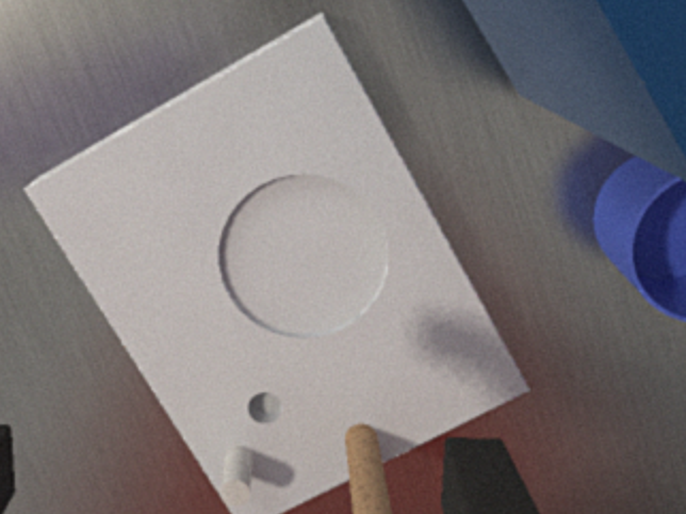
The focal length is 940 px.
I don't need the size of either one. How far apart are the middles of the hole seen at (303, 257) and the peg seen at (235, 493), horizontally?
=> 7.1 centimetres
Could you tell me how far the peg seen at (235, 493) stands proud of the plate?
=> 2.2 centimetres
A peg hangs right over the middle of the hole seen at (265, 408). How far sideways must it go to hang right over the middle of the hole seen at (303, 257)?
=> 5.2 centimetres
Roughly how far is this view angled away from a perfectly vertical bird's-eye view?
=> 17 degrees
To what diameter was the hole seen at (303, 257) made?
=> 5.2 centimetres
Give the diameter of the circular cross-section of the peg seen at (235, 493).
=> 0.9 centimetres
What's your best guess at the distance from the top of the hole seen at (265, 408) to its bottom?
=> 0.8 centimetres
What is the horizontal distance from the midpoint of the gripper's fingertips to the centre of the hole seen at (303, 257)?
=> 1.6 centimetres
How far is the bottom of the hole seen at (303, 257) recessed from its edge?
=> 0.4 centimetres
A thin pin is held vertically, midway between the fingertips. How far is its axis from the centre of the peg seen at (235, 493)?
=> 7.7 centimetres
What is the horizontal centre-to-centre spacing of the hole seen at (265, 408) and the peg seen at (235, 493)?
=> 2.0 centimetres
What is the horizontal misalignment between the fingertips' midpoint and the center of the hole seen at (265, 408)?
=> 5.9 centimetres
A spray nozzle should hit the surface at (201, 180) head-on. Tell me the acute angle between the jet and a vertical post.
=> 0 degrees
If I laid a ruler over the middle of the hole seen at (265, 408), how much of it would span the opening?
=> 1.1 centimetres
